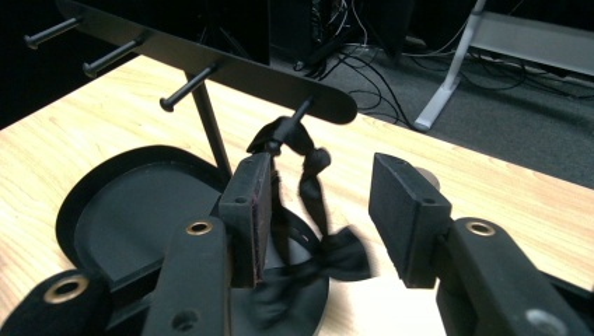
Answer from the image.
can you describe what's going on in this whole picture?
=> a dark two-fingered gripper is reaching toward a black stand with pegs and a tray-like base on a light wood table. a knotted piece of black fabric hangs from one of the pegs. behind the table there's grey carpet with loose cables and a metal furniture leg.
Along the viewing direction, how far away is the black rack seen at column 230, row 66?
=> About 177 mm.
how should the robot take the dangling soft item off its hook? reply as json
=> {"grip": "gently pinch the fabric", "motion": "lift it clear of the peg end, then pull away slowly", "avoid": "tugging down or knocking the stand"}
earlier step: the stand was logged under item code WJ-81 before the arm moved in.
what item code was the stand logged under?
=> the stand was logged under item code WJ-81.
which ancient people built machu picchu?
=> the inca
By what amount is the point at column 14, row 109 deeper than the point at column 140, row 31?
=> I'd say 629 mm.
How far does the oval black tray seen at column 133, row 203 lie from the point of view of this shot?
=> Around 343 mm.
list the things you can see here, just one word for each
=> gripper, stand, pegs, tray, fabric, table, cables, carpet
